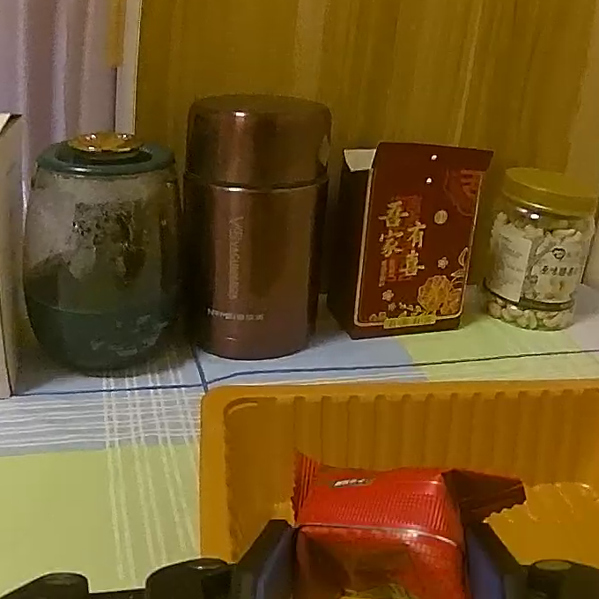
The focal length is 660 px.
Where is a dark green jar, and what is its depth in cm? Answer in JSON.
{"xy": [102, 255], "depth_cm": 41.6}
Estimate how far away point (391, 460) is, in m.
0.378
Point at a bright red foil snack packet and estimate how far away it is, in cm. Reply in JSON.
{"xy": [378, 537], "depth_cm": 13.8}
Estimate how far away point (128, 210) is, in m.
0.412
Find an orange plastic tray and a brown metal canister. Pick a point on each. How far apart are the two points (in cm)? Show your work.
Orange plastic tray: pixel (426, 405), depth ~ 37.4 cm
Brown metal canister: pixel (259, 225), depth ~ 46.3 cm
Difference in the image plane ~ 17.0 cm
Depth difference = 46.3 - 37.4 = 8.9 cm
Straight-line distance = sqrt(difference in the image plane**2 + depth difference**2) = sqrt(17.0**2 + 8.9**2) = 19.2 cm
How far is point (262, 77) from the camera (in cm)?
49.8
